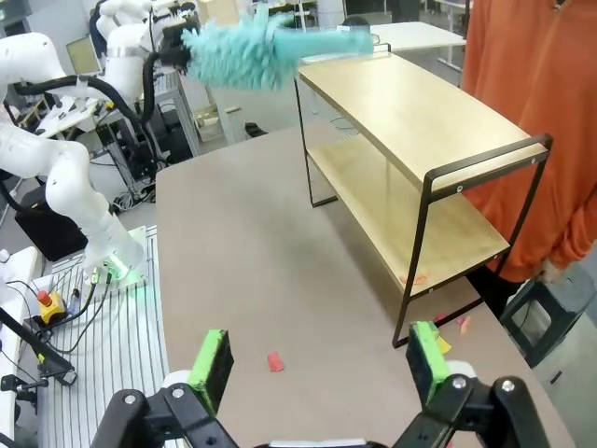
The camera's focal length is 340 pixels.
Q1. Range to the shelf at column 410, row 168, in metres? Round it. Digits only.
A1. 0.32

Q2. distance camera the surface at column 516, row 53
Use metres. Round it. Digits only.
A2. 0.46

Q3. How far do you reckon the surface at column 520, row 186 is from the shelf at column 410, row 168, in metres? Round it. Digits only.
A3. 0.43

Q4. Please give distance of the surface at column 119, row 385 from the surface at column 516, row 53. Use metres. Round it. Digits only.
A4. 1.11

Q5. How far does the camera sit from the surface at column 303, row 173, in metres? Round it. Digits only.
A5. 0.90

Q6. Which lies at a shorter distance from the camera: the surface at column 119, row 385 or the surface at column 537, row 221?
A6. surface at column 537, row 221

